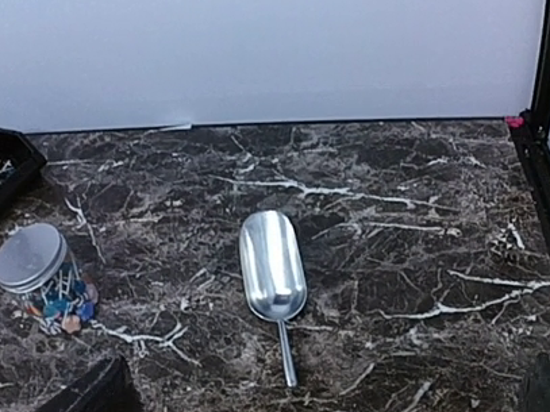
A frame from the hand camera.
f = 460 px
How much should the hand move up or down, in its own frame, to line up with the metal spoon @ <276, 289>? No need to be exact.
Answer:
20 centimetres down.
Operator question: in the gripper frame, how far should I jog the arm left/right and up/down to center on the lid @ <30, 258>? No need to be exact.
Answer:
30 centimetres left, 17 centimetres down.
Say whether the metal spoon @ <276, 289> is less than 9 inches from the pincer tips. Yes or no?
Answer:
No.
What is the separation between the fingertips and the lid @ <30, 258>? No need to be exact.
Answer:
42 centimetres.
